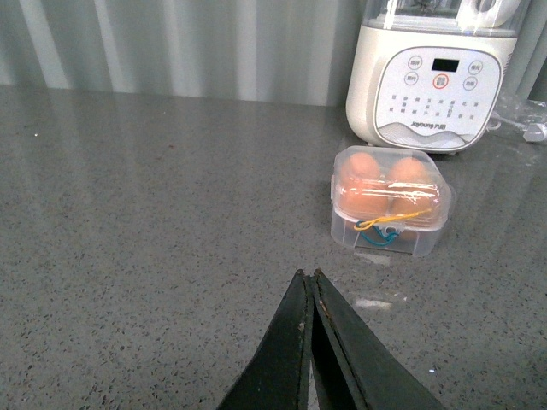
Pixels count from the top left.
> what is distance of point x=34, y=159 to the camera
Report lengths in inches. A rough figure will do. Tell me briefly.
From the viewpoint of this photo, point x=34, y=159 is 18 in away.
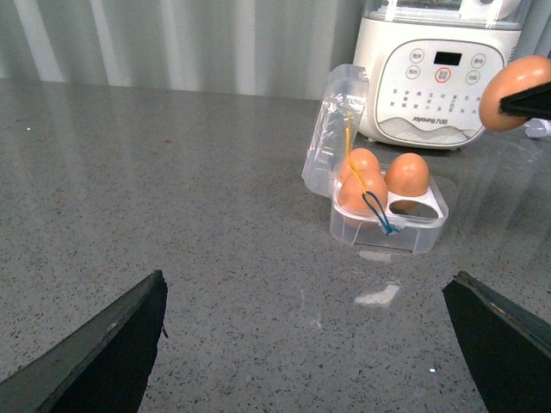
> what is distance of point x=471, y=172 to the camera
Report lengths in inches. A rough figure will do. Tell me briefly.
From the viewpoint of this photo, point x=471, y=172 is 19 in away.
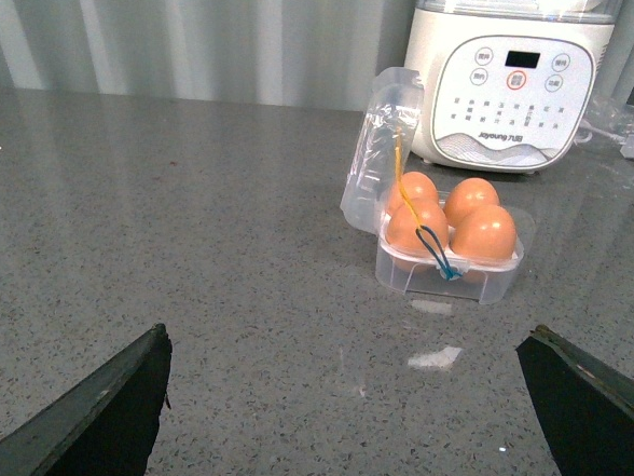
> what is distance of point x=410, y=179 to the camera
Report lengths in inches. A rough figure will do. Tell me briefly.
From the viewpoint of this photo, point x=410, y=179 is 13 in away.
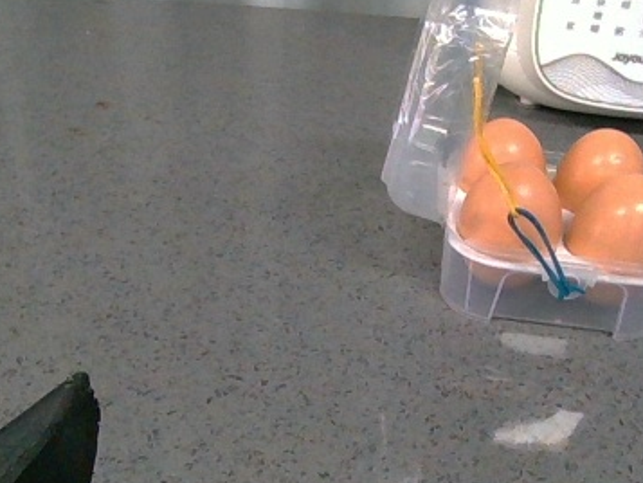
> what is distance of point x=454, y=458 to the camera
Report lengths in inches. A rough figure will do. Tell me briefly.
From the viewpoint of this photo, point x=454, y=458 is 10 in away.
